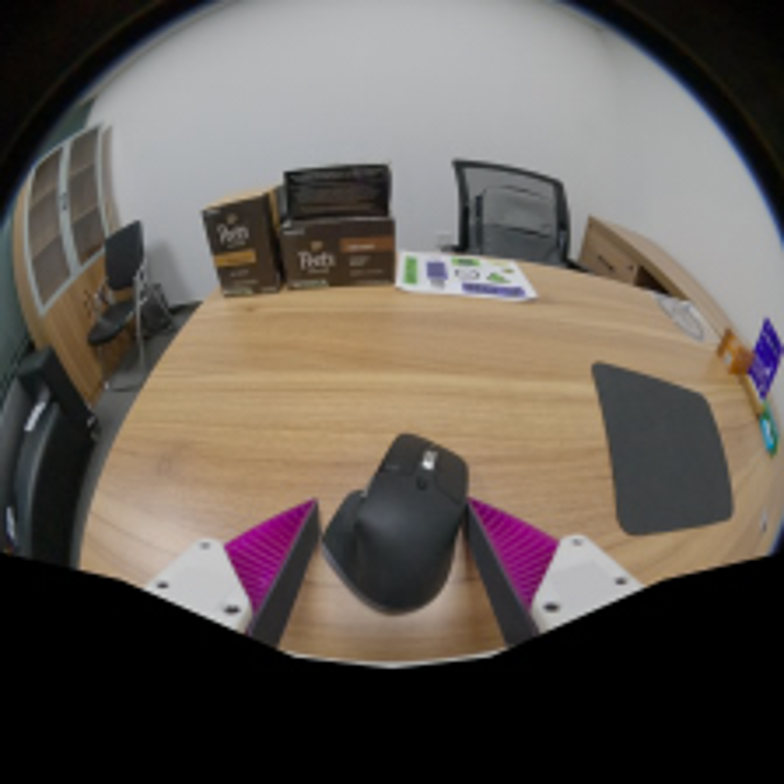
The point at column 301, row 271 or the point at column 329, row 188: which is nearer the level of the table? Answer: the point at column 301, row 271
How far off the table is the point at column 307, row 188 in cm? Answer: about 14.2 cm
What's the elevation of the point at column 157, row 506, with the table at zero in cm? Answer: about 0.0 cm
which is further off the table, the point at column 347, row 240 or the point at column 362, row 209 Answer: the point at column 362, row 209
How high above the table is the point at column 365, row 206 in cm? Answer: about 11.1 cm
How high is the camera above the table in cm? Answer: about 20.2 cm
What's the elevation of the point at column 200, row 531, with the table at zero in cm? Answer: about 0.0 cm
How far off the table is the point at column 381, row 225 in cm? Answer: about 8.7 cm
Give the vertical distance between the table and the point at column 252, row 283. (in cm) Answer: about 2.1 cm
